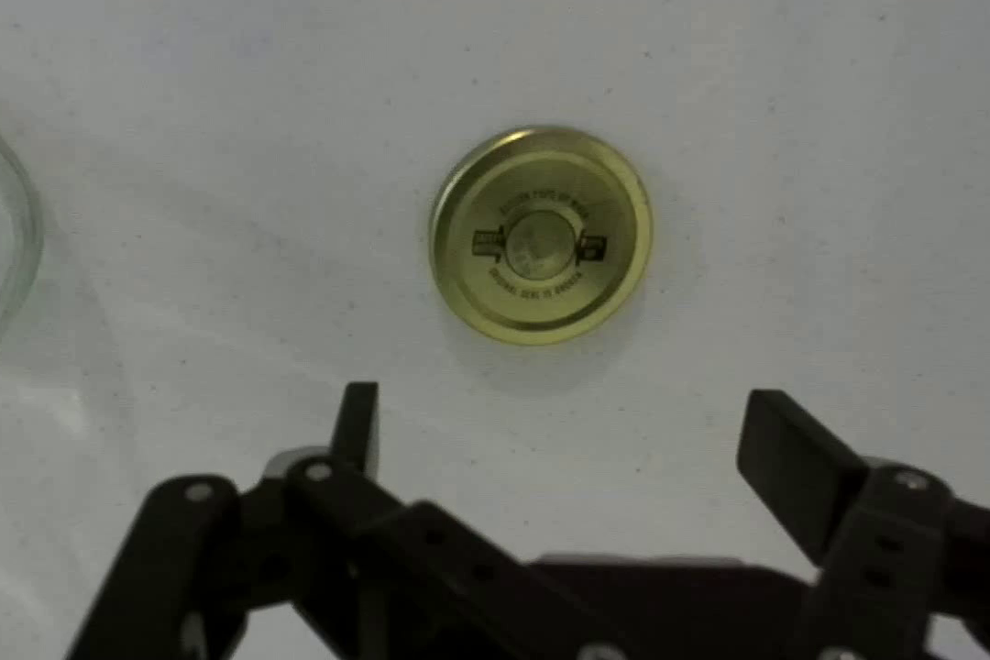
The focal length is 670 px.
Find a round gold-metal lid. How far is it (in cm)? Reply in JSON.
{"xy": [541, 232], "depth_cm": 20.0}
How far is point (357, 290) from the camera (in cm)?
21.6
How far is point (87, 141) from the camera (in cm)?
19.2
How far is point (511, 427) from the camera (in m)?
0.24
